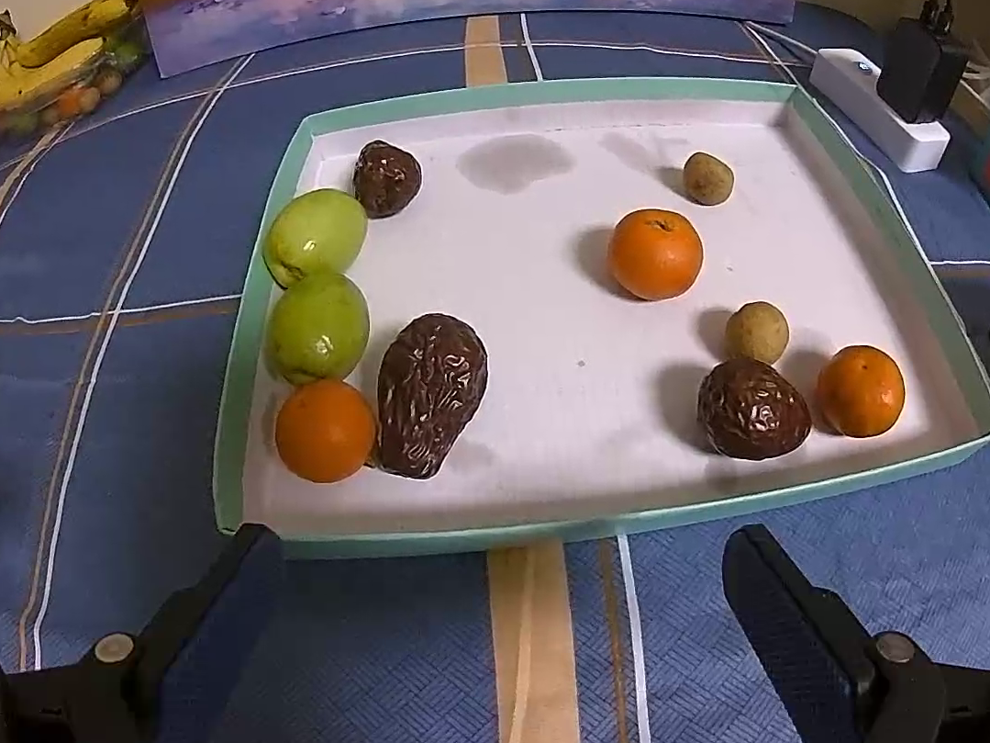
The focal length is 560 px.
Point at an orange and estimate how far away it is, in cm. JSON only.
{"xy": [657, 253], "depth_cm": 20.5}
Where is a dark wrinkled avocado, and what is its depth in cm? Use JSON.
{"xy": [754, 415], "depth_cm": 16.9}
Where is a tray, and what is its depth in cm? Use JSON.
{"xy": [581, 440], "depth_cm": 19.7}
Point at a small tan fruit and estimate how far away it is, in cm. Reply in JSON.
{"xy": [708, 179], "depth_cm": 24.2}
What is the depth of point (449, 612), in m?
0.169
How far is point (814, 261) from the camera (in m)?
0.234
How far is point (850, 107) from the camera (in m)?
0.309
